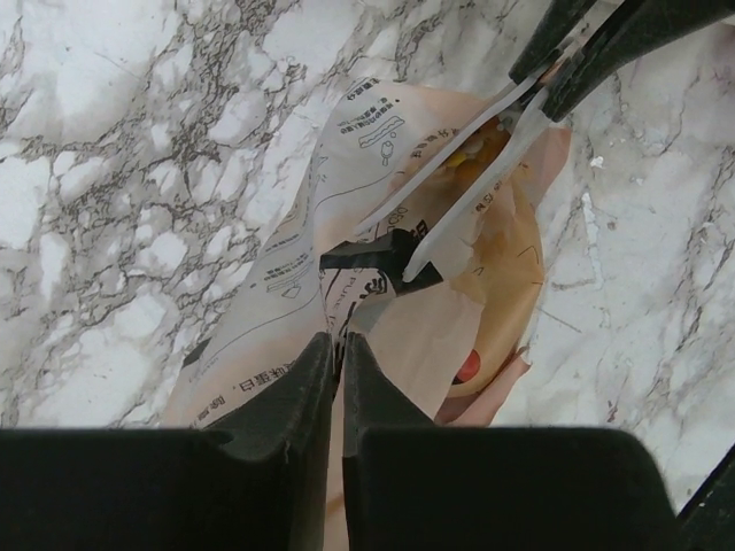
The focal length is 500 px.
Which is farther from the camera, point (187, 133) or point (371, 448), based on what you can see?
point (187, 133)

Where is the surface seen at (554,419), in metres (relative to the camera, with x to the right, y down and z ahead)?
(0.116, 0.090, 0.309)

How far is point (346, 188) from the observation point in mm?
179

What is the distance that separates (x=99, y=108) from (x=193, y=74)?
60 millimetres

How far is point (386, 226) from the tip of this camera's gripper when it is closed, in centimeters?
4.1

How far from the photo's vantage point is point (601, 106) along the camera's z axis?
0.293 metres

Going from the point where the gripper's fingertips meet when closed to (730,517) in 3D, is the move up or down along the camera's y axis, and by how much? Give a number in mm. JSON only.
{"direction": "down", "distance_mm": 134}

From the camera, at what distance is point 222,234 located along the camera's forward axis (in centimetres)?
30.0

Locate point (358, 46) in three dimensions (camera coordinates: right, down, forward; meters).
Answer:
(-0.005, -0.134, 0.291)

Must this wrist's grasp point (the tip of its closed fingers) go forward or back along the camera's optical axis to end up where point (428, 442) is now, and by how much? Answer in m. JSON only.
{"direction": "back", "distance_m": 0.115}

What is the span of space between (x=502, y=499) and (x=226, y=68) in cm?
30.8

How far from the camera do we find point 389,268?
156 mm

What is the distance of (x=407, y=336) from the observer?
0.168m

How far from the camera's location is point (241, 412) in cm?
8.7

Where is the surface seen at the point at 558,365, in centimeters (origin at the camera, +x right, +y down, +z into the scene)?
(11.8, 5.6, 30.6)

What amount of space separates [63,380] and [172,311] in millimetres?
84

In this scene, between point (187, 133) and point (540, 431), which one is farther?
point (187, 133)

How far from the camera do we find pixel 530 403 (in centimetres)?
30.8

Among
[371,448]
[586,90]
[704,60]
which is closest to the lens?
[371,448]

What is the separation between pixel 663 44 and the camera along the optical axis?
12.3 centimetres

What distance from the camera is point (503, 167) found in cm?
16.1

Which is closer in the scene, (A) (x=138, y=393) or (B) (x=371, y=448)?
(B) (x=371, y=448)

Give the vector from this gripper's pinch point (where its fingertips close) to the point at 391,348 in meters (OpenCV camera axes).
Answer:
(0.016, 0.003, 0.015)

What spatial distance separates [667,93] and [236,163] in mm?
259

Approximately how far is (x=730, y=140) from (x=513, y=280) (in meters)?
0.201

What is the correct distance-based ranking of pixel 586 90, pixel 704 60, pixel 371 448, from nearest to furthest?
pixel 371 448
pixel 586 90
pixel 704 60

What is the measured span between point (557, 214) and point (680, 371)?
0.411ft
